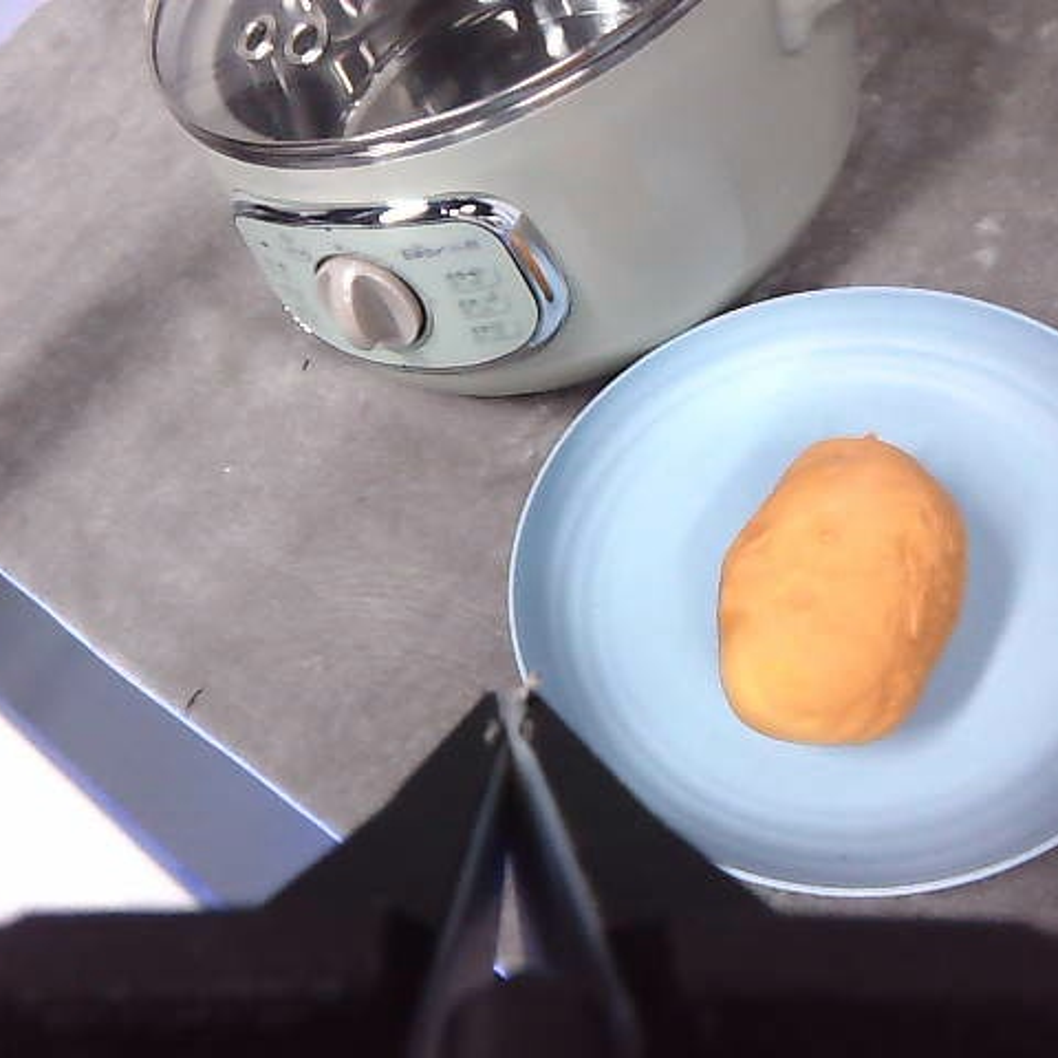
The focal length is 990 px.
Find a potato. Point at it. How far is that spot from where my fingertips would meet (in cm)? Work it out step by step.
Where the fingertips would meet: at (510, 717), depth ≈ 13.4 cm
Potato: at (843, 574), depth ≈ 25.9 cm
Forward = object depth - fingertip depth = 25.9 - 13.4 = 12.5 cm
Right of the fingertips ≈ 8.6 cm
Down from the fingertips ≈ -1.3 cm
Straight-line distance = √(forward² + right² + down²) = √(12.5² + 8.6² + (-1.3)²) = 15.2 cm
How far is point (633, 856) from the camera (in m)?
0.088
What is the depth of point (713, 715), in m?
0.310
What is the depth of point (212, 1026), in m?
0.053
